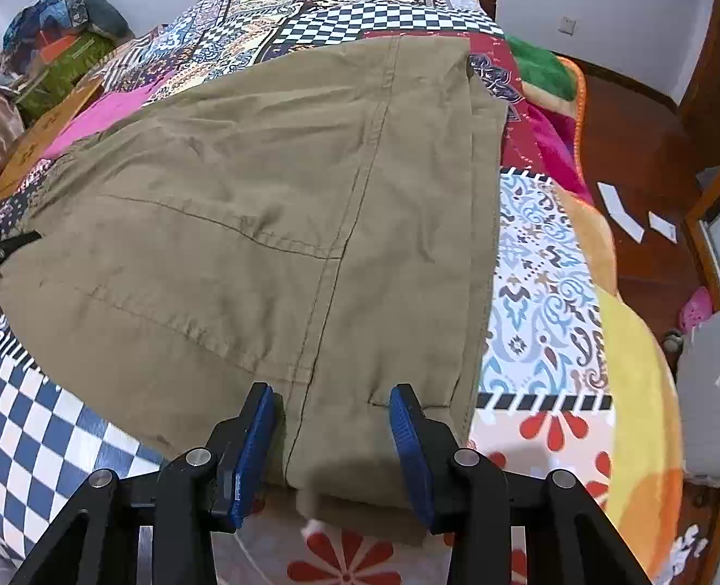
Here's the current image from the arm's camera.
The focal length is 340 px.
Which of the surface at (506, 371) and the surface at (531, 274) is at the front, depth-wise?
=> The surface at (506, 371)
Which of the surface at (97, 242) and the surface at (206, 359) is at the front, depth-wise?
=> The surface at (206, 359)
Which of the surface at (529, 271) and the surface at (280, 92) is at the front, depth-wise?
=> The surface at (529, 271)
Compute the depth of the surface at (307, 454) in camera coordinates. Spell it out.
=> Four inches
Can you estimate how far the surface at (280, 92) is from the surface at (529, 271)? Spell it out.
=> Eight inches
